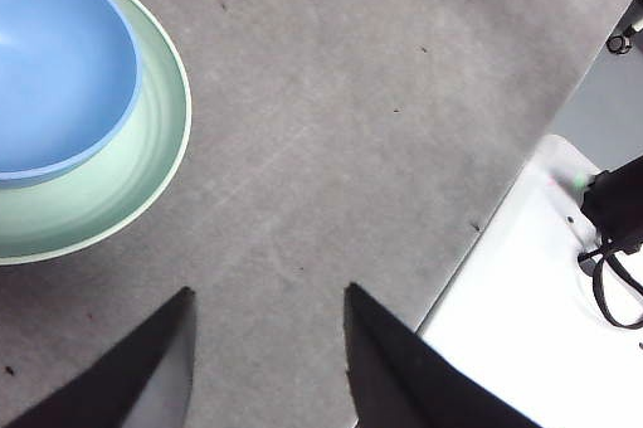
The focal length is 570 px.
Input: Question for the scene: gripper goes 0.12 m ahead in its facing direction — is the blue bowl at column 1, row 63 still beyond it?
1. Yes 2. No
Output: 1
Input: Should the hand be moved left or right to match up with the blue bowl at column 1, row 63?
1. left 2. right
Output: 1
